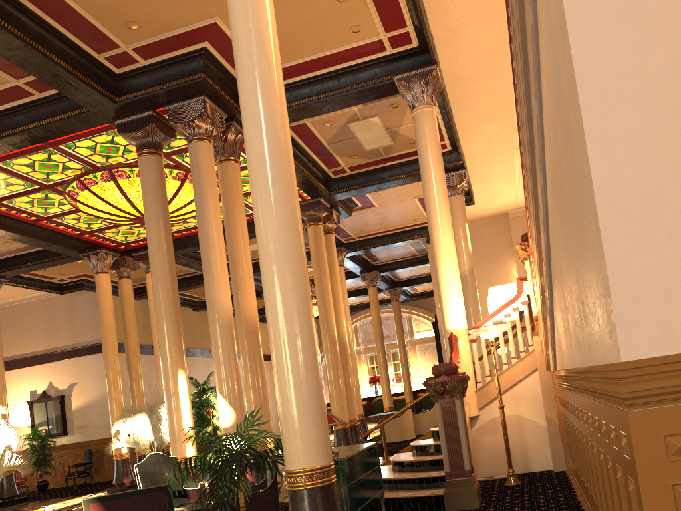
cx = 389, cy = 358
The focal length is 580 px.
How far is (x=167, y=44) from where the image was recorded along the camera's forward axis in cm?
739

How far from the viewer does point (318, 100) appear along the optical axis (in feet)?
28.7

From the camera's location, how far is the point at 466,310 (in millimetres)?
12418

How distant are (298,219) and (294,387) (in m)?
1.26

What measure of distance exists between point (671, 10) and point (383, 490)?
16.2 ft

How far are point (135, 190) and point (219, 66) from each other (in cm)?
379

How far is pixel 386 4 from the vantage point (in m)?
7.26

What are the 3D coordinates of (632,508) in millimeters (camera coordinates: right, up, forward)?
(1076, -647, 2506)

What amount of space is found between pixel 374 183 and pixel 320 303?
9.24 feet

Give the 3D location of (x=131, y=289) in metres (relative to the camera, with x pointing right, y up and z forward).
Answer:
(-6.65, 1.79, 15.04)

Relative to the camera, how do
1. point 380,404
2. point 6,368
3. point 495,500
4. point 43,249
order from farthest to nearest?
point 380,404
point 6,368
point 43,249
point 495,500

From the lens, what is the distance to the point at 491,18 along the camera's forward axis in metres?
8.05

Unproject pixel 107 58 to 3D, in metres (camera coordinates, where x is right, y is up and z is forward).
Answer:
(-3.67, 3.89, 7.50)

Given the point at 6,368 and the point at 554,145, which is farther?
the point at 6,368

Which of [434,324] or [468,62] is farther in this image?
[434,324]

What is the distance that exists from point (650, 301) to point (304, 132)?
9.18m

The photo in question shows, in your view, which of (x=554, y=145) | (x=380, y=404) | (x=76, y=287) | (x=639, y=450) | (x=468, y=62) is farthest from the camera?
(x=380, y=404)

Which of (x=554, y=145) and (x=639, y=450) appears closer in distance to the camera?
(x=639, y=450)

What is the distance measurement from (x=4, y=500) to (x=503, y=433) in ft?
44.2

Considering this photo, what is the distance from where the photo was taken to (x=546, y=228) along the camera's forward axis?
4885 millimetres

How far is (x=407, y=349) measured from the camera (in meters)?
29.7

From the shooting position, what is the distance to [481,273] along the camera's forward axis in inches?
706

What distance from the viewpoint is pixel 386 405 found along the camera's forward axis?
20915 millimetres
